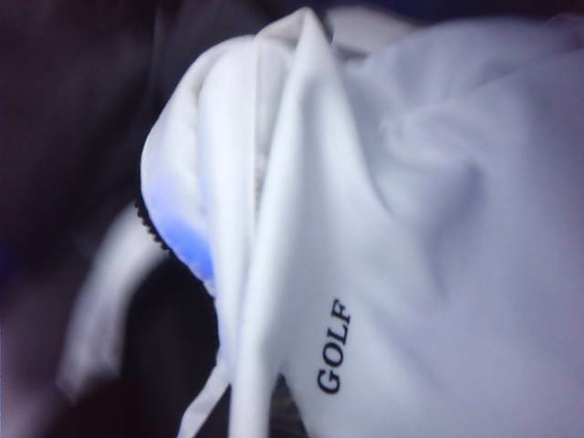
[request] Is it the spot at (411,19) or the spot at (503,13) that's closer to the camera?
[reply] Closer: the spot at (503,13)
[request] What's the depth to the spot at (243,389)?
[reply] 0.087 m.
[request] What distance is there between the spot at (503,13) and the spot at (243,389)?
[reply] My estimate is 0.498 m.
